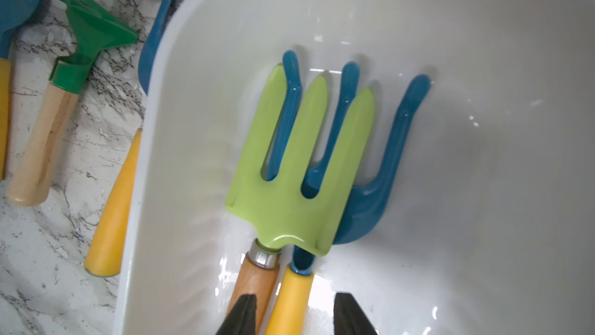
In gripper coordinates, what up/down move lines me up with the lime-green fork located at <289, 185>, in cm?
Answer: Move the gripper 2.3 centimetres up.
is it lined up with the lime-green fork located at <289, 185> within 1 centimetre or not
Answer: no
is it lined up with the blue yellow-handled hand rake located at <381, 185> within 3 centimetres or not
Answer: no
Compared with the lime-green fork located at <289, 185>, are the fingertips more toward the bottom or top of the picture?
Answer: The fingertips are closer to the bottom edge than the lime-green fork located at <289, 185>.
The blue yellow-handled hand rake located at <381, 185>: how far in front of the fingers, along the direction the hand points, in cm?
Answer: 5.1 centimetres along the approach axis.
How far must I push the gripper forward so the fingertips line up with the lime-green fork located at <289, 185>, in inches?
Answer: Estimated 2.2 inches.
